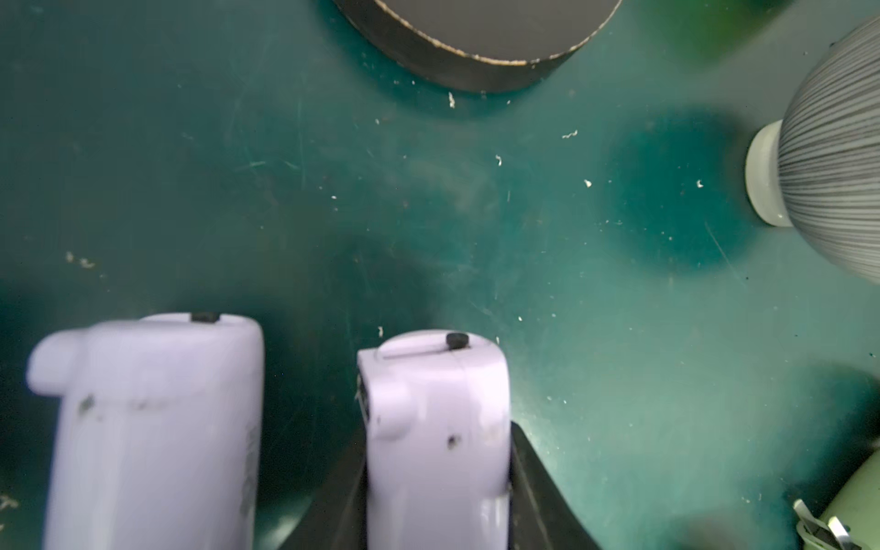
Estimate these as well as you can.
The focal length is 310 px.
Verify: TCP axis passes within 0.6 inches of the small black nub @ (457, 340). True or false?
False
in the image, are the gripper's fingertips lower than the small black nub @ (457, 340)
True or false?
True
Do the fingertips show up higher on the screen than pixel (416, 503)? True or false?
True
